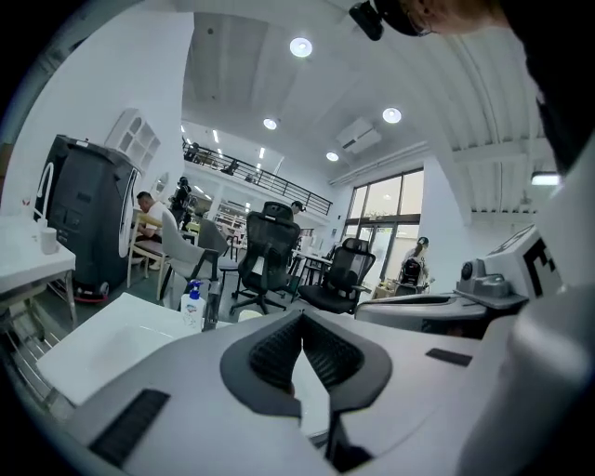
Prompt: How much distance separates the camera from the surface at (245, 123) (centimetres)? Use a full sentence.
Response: From where the picture was taken, the surface at (245, 123) is about 466.6 centimetres away.

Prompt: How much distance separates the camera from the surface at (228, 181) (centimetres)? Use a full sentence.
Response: From where the picture was taken, the surface at (228, 181) is about 524.9 centimetres away.

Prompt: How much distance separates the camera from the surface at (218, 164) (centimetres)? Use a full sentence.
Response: From where the picture was taken, the surface at (218, 164) is about 523.6 centimetres away.

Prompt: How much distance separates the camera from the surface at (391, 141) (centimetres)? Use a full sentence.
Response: From where the picture was taken, the surface at (391, 141) is about 377.3 centimetres away.

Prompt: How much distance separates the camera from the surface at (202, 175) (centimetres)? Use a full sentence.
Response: From where the picture was taken, the surface at (202, 175) is about 481.0 centimetres away.

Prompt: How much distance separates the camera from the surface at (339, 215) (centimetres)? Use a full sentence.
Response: From where the picture was taken, the surface at (339, 215) is about 626.9 centimetres away.

